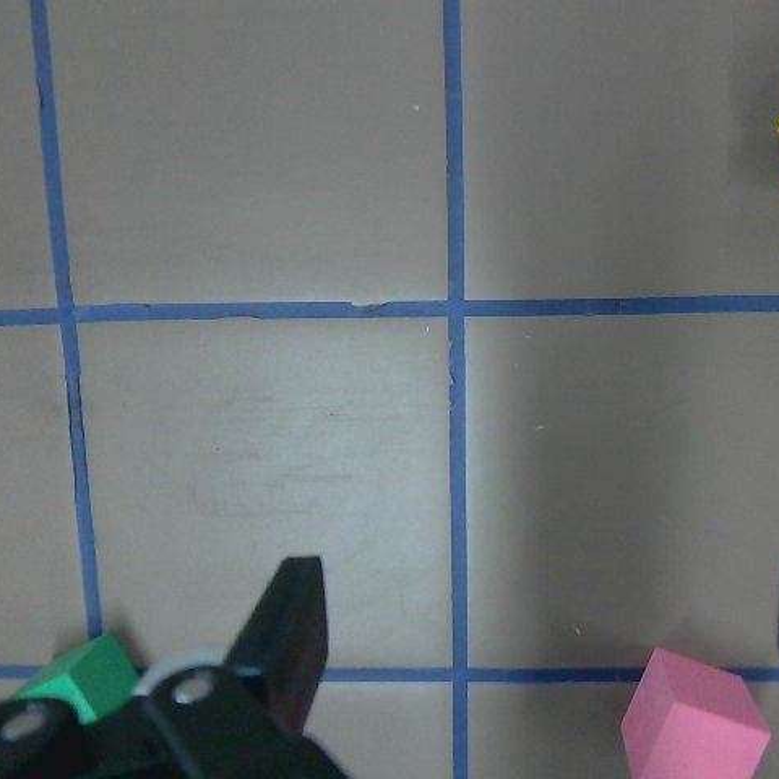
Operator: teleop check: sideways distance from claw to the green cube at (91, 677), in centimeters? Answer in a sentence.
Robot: Relative to the jaws, the side-to-side position of the green cube at (91, 677) is 26.4 cm to the left.
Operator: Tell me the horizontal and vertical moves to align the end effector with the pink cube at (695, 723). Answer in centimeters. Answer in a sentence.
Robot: For the TCP to aim directly at the pink cube at (695, 723), the required in-plane correction is 9.6 cm to the right and 20.3 cm down.
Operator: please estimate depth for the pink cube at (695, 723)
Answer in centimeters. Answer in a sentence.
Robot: From where the picture was taken, the pink cube at (695, 723) is about 42.9 cm away.
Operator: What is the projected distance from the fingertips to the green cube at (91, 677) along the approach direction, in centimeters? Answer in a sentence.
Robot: Along the tool axis, the green cube at (91, 677) sits beyond the tool tip by 26.1 cm.
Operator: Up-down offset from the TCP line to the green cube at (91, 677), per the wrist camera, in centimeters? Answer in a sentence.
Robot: For the arm to point straight at the green cube at (91, 677), its up/down shift in the gripper's own frame is 19.7 cm down.
